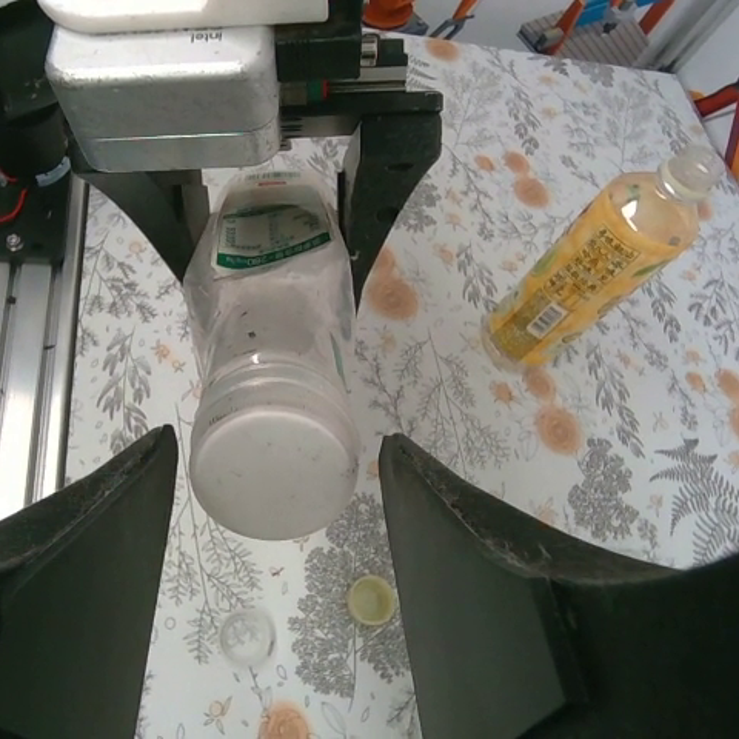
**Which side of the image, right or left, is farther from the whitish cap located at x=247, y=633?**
Right

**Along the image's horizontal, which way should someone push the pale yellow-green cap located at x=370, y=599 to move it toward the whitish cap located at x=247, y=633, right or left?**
Left

